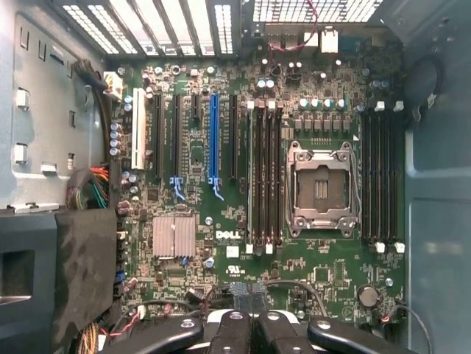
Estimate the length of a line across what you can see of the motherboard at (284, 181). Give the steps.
Physical size: about 30.4 cm
Edges: (122, 184), (402, 180)
Size in pixels = sqrt((402 - 122)^2 + (184 - 180)^2) = 280 px
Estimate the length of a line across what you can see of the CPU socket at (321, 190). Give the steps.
Physical size: about 8.5 cm
Edges: (321, 150), (321, 228)
Size in pixels = 228 - 150 = 78 px
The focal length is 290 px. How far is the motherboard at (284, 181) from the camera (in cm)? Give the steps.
Distance = focal length * physical size / size in pixels = 290 * 30.4 / 280 = 31.5 cm
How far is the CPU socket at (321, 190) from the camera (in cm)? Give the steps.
Distance = focal length * physical size / size in pixels = 290 * 8.5 / 78 = 31.6 cm
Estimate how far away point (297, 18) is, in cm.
27.8
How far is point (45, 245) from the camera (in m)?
0.195
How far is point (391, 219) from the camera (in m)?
0.310
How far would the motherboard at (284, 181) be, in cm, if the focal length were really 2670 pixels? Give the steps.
Distance = focal length * physical size / size in pixels = 2670 * 30.4 / 280 = 289.9 cm
